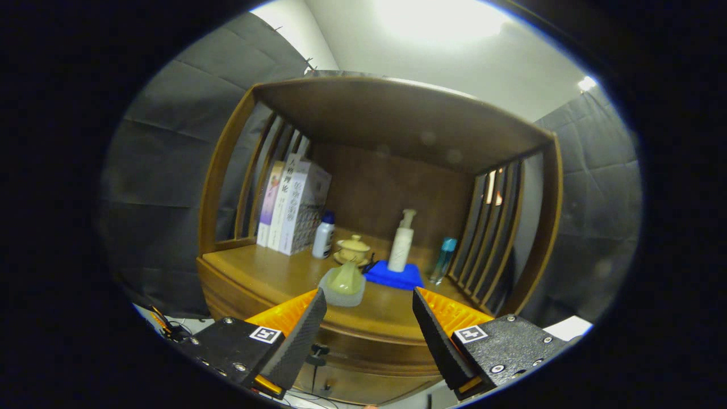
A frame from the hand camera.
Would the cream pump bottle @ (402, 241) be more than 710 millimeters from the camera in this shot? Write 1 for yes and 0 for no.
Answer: 0
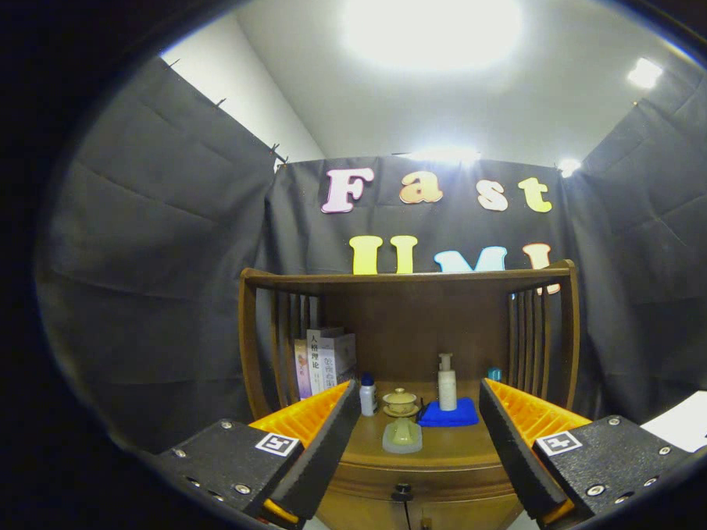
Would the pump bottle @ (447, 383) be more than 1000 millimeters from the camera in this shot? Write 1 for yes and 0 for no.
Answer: 0
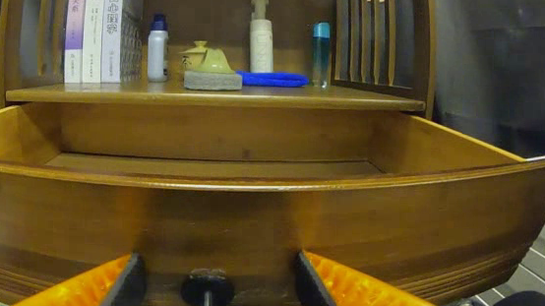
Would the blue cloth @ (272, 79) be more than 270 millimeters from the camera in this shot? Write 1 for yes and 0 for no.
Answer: 1
